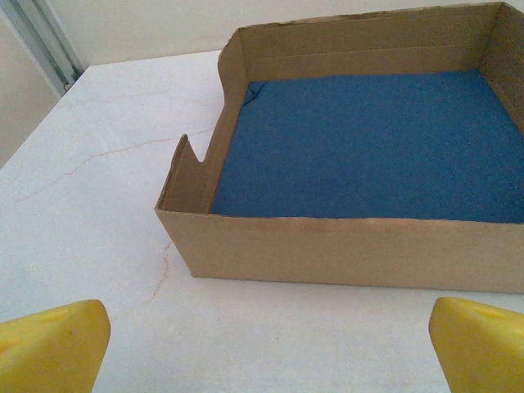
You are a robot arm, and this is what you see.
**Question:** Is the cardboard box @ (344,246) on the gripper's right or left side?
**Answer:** right

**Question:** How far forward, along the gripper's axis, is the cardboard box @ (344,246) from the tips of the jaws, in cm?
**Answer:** 4.4

